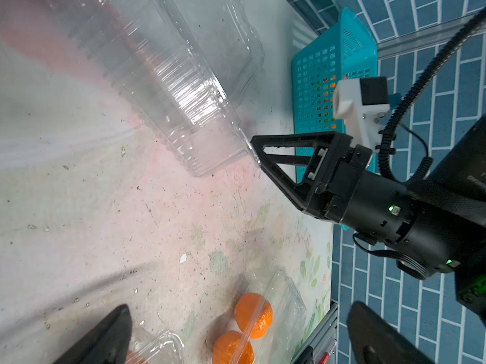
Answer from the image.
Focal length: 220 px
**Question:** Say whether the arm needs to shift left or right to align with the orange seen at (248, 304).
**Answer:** right

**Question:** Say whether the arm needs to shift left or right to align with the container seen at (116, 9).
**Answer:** left

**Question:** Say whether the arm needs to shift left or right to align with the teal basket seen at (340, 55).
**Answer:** right

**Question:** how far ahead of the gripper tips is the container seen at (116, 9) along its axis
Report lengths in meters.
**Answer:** approximately 0.187 m

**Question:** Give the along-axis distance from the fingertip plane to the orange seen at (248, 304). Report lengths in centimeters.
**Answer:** approximately 15.6 cm

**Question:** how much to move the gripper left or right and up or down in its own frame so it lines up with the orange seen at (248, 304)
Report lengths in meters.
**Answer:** right 0.012 m / down 0.217 m

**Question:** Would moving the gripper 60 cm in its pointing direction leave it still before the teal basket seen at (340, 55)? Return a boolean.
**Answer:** false

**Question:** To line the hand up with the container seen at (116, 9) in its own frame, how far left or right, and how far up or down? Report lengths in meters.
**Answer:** left 0.114 m / up 0.128 m

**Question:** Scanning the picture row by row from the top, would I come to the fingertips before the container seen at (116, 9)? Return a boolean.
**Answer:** false

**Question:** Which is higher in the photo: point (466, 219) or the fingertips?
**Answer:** point (466, 219)

